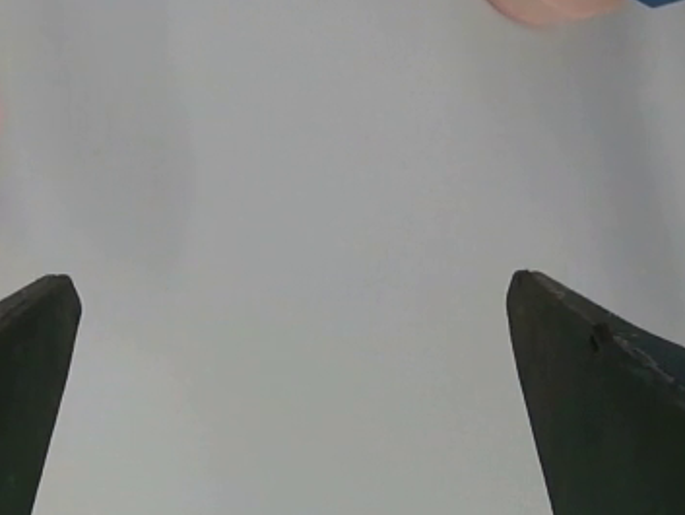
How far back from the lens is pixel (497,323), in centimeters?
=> 37.7
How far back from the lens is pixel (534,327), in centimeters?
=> 13.7
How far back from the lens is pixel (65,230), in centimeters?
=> 26.8
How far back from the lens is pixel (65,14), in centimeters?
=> 26.1
